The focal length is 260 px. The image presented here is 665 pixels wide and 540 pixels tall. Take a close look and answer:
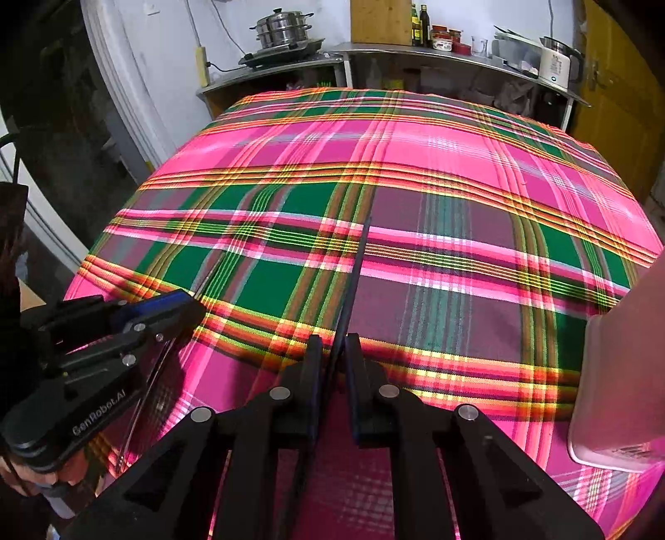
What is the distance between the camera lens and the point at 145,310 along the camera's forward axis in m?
0.124

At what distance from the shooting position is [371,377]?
8.9cm

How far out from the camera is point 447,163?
0.622 ft

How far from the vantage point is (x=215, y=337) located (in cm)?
14.0

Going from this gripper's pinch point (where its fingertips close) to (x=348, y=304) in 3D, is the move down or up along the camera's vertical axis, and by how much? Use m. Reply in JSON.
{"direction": "up", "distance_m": 0.023}

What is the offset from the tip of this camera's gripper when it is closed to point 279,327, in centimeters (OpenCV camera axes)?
(-2.9, -1.0, 0.9)

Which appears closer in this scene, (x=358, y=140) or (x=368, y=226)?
(x=368, y=226)

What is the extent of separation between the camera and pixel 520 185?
17.1cm

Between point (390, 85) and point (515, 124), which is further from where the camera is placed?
point (390, 85)

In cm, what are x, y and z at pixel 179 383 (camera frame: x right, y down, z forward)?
(-9.0, 6.3, 12.5)

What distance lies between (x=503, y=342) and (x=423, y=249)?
0.243ft

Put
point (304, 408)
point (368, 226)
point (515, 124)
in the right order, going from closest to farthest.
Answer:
point (304, 408) < point (368, 226) < point (515, 124)

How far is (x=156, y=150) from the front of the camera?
888 millimetres

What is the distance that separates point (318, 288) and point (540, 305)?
138mm

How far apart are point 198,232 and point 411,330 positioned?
18.0 cm

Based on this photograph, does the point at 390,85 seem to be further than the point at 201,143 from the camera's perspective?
Yes

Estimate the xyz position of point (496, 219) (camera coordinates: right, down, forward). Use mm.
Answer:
(119, -43, 152)

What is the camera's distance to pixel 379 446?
0.217 ft

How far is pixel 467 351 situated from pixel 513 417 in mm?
45

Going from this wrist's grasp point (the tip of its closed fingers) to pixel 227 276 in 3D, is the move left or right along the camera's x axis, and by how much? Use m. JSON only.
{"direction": "left", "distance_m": 0.069}

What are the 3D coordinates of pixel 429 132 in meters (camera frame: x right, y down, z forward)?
(0.106, -0.157, 0.227)

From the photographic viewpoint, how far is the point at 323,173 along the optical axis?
20.3 centimetres

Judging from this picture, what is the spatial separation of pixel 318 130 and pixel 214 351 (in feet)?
0.833

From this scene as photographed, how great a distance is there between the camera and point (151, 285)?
17.1 centimetres

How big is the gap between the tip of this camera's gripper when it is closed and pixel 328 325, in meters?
0.013

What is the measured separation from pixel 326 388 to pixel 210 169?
263 millimetres

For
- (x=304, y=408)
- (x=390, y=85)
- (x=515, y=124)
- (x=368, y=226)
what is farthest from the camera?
(x=390, y=85)
